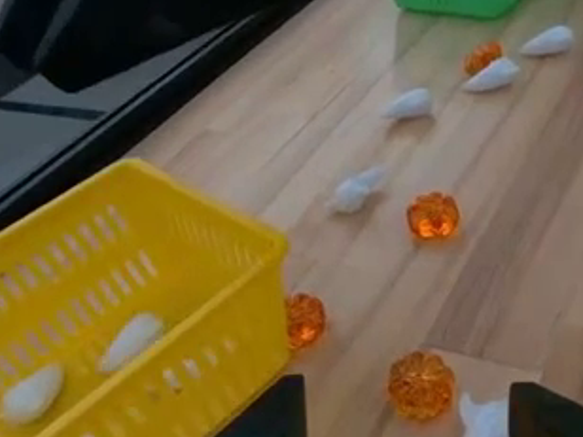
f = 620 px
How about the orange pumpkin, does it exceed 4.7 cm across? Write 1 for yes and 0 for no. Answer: 0
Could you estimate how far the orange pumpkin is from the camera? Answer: Approximately 20.5 cm.
